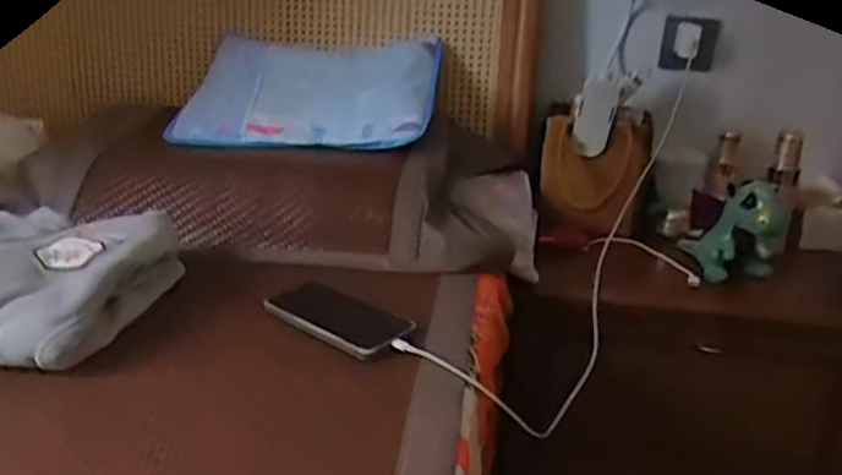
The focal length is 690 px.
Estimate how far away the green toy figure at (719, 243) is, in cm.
97.9
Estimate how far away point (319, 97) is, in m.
1.072
